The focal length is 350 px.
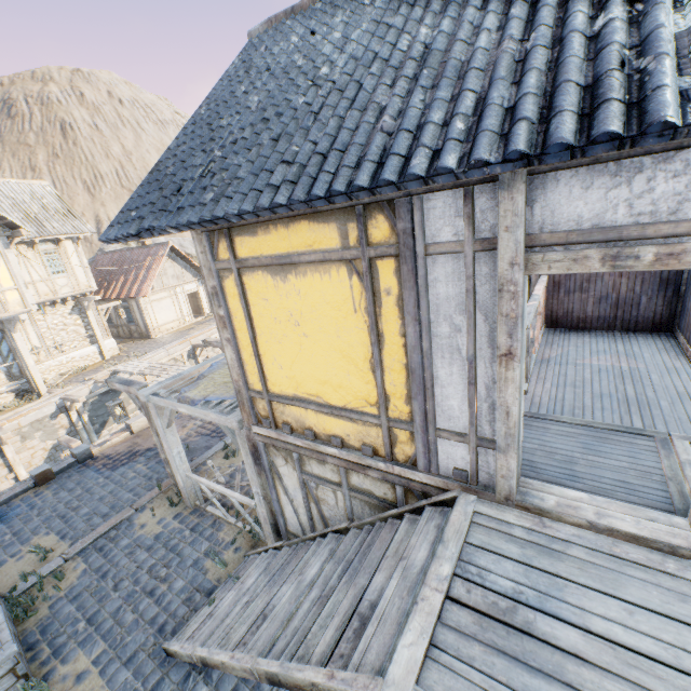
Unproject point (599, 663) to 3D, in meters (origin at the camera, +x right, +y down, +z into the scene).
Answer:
(1.51, 1.89, 2.05)

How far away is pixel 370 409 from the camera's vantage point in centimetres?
380

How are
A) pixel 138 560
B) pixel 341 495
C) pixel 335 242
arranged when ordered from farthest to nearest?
pixel 138 560
pixel 341 495
pixel 335 242

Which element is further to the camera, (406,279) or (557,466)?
(557,466)

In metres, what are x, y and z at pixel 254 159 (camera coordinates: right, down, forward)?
(-0.88, -1.80, 3.35)

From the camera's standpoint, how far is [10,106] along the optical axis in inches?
2805

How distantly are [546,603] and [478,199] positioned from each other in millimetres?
2877

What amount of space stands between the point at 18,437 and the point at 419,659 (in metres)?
18.5

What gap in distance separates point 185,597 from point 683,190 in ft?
26.6

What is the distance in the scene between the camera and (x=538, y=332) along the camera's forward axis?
242 inches

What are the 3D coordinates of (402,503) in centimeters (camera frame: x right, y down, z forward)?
(65, 182, 396)

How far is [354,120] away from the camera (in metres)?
2.76

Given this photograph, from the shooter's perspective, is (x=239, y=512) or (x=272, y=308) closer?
(x=272, y=308)

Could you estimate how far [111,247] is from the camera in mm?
43031

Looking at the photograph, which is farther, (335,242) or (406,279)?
(335,242)

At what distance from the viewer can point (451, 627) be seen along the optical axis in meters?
2.33

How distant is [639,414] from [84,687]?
8.43 meters

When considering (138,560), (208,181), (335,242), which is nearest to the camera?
(335,242)

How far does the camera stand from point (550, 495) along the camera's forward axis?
3.16m

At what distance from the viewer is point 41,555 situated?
24.0 feet

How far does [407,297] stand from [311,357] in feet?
4.78

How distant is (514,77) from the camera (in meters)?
2.14

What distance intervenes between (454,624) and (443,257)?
2.64m
